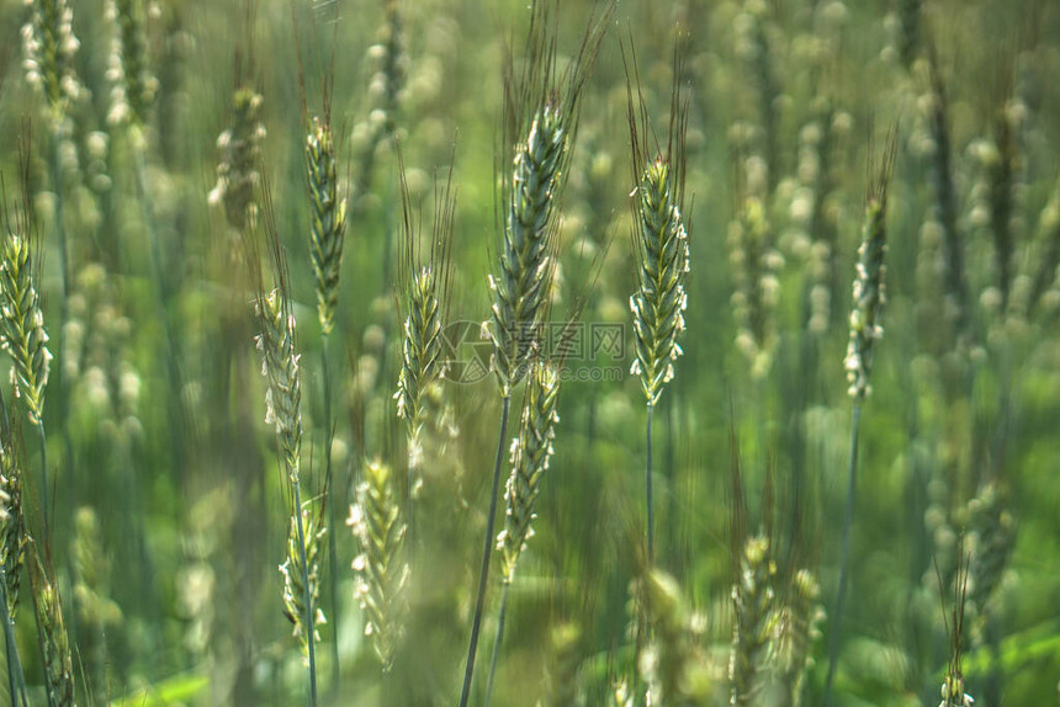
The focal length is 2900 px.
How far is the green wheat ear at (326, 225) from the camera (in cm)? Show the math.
Opposite edges: (319, 119), (329, 334)
Actual span ≈ 7.4 cm
Apparent span = √((329 − 319)² + (334 − 119)²) = 215 px
Depth = focal length × actual span / apparent span = 2900 × 7.4 / 215 = 99.8 cm
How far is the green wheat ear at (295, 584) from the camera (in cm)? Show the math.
Opposite edges: (303, 502), (305, 645)
Actual span ≈ 4.7 cm
Apparent span = √((305 − 303)² + (645 − 502)²) = 143 px
Depth = focal length × actual span / apparent span = 2900 × 4.7 / 143 = 95.3 cm
